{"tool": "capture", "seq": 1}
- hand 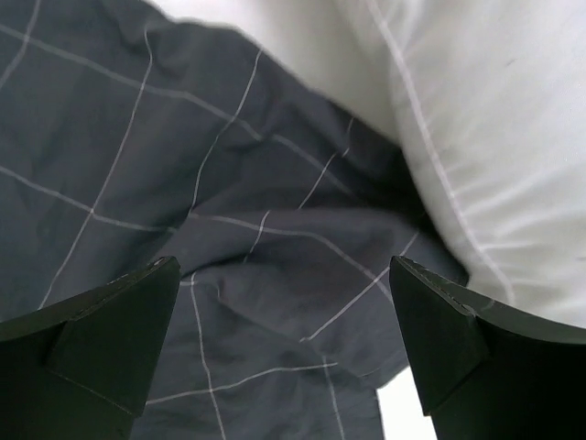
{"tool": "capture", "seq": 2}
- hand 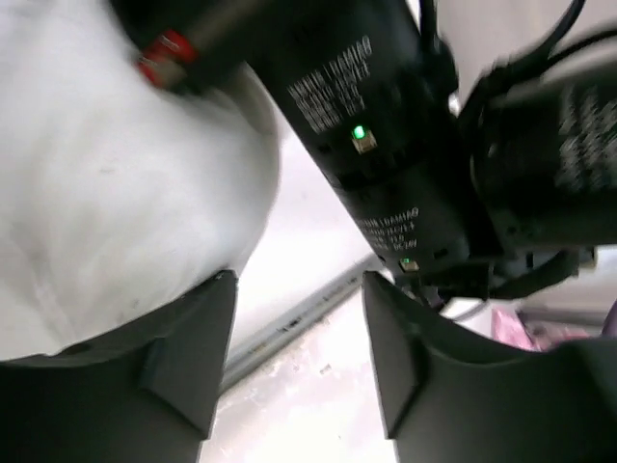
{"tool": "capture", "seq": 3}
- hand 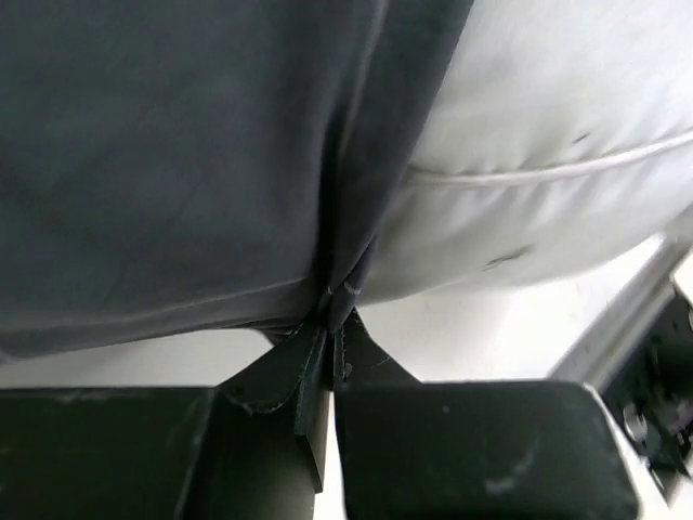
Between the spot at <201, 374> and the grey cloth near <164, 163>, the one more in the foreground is the grey cloth near <164, 163>.
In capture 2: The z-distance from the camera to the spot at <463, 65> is 76.8 centimeters.
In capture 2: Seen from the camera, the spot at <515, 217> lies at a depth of 11.4 centimeters.
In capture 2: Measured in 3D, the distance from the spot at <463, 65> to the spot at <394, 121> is 77.7 centimeters.
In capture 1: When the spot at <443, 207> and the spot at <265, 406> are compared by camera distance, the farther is the spot at <265, 406>.
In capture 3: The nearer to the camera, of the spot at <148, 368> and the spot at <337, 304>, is the spot at <337, 304>.
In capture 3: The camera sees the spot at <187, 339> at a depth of 26.3 centimeters.
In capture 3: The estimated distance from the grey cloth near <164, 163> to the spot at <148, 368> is 16.1 centimeters.
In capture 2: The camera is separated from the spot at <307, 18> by 10.3 centimeters.
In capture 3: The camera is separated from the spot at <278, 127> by 14.0 centimeters.
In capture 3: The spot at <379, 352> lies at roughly 9.7 centimeters from the camera.
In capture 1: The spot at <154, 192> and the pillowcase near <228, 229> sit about 7.2 centimeters from each other.
